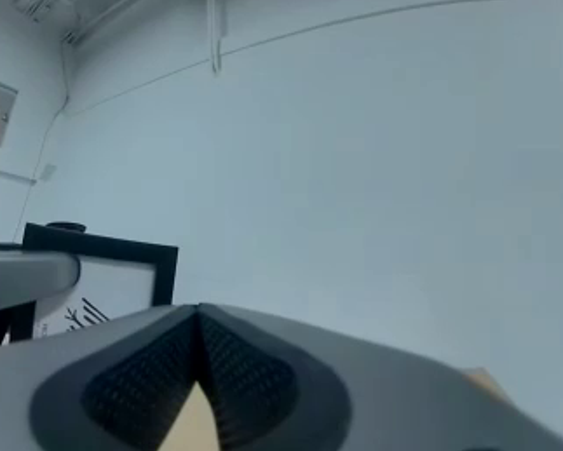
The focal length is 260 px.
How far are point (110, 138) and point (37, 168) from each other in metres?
0.915

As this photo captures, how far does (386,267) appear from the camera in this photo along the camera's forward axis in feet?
2.739

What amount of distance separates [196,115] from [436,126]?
0.960 meters

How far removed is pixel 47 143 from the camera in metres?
1.483

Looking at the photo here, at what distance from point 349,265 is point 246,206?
41.3cm

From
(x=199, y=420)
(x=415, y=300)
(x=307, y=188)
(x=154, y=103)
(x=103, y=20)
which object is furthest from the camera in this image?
(x=103, y=20)

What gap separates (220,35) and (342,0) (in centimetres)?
61.5

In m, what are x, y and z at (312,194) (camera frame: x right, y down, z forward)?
(0.108, -0.104, 0.919)

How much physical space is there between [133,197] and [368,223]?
1064 millimetres

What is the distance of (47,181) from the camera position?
147.6 centimetres

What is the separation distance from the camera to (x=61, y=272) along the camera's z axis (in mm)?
122

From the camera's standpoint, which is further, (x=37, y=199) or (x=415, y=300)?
(x=37, y=199)

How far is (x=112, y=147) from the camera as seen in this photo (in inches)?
50.17

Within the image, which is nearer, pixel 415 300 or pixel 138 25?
pixel 415 300

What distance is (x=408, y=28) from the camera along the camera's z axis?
2.735 ft

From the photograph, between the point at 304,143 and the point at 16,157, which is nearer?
the point at 304,143

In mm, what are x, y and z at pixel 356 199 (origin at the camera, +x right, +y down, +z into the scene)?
(241, -80, 875)

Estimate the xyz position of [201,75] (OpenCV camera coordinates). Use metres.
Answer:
(-0.361, -0.733, 1.115)

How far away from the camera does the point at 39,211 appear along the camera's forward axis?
1516mm

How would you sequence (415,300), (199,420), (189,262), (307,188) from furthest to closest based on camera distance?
(189,262) > (307,188) > (415,300) > (199,420)

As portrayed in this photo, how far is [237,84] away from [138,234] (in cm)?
85.2

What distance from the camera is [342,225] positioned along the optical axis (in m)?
0.884

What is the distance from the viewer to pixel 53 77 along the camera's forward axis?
56.45 inches
